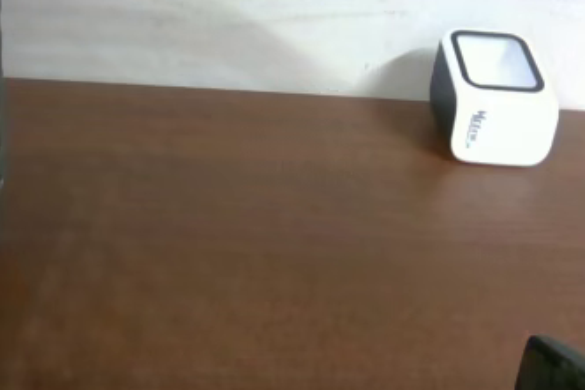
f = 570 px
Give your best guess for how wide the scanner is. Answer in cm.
about 11.1 cm
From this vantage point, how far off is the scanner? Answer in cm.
about 48.8 cm
